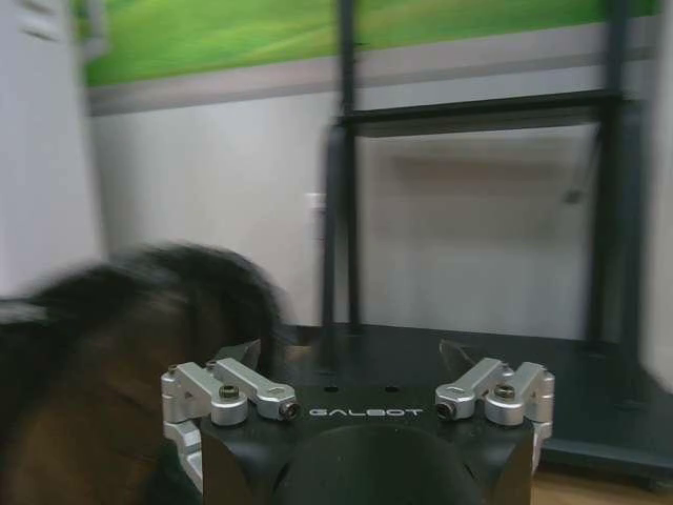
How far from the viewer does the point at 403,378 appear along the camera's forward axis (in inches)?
31.72

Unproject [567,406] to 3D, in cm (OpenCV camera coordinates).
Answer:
(39.4, 25.1, 68.1)

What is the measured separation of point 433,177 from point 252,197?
499mm

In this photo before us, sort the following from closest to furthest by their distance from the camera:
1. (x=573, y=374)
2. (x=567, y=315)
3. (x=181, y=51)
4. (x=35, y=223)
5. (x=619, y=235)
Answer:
(x=619, y=235) → (x=573, y=374) → (x=35, y=223) → (x=567, y=315) → (x=181, y=51)

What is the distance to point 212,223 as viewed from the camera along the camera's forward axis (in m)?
1.22

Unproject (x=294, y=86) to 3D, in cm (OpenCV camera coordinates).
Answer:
(-9.5, -44.5, 107.6)

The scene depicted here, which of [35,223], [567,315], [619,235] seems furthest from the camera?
[567,315]

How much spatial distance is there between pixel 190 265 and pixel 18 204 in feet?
2.57

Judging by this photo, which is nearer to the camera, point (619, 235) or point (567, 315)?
point (619, 235)

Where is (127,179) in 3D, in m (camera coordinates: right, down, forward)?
(-0.633, -0.240, 1.275)

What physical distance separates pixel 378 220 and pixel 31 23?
2.972 ft

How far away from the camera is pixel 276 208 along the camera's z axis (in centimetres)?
115.4

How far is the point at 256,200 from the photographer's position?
1167mm

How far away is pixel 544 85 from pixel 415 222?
1.381ft

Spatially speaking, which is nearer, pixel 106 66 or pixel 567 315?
pixel 567 315

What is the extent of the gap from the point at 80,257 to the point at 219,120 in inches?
20.21

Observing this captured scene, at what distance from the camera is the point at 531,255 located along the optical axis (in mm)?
992

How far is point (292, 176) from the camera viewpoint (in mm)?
1124

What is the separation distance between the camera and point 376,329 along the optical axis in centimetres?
107.3

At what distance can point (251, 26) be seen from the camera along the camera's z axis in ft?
3.54

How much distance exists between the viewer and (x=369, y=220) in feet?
3.57

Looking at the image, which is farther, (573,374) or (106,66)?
(106,66)

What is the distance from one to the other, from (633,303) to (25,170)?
3.961ft
